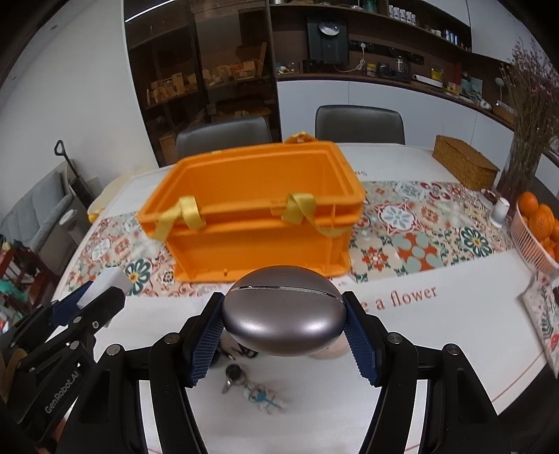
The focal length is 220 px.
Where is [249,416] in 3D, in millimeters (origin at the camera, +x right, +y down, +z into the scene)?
(-40, 210, 193)

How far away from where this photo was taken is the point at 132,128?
124.5cm

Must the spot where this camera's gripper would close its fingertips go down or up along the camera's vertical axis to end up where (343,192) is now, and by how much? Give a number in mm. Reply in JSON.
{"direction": "up", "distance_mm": 100}

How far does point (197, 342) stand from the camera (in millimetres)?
73

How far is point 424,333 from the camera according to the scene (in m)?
0.24

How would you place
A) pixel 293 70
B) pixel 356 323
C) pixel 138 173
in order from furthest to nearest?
1. pixel 138 173
2. pixel 293 70
3. pixel 356 323

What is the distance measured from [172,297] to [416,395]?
39.8cm

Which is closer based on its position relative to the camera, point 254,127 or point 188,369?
point 188,369

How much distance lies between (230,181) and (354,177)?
0.780ft

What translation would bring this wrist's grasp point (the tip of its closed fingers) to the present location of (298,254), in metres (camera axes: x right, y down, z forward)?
(0.021, -0.017, 0.177)

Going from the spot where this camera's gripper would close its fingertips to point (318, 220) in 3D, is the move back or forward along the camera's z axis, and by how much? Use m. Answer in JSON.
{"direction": "forward", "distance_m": 0.114}

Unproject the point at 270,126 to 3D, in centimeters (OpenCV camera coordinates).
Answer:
(-8.3, -74.9, 126.8)

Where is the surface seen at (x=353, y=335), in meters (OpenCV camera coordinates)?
(0.032, 0.043, 0.089)

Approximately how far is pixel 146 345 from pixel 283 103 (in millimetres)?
1178

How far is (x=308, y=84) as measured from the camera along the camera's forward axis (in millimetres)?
917

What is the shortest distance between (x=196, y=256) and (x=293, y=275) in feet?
0.79

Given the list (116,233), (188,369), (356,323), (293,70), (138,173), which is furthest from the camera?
(138,173)

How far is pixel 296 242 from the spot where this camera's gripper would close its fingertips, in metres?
0.16

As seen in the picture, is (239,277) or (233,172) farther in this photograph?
(233,172)

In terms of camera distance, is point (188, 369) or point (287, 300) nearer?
point (188, 369)

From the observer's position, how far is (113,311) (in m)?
0.12

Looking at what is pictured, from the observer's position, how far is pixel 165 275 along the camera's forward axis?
1.171 feet

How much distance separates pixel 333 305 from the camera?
0.10 metres

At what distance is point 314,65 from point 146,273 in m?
1.41

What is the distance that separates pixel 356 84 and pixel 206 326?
1305 mm

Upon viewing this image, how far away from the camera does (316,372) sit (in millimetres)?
230

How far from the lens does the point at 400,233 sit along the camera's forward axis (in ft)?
1.25
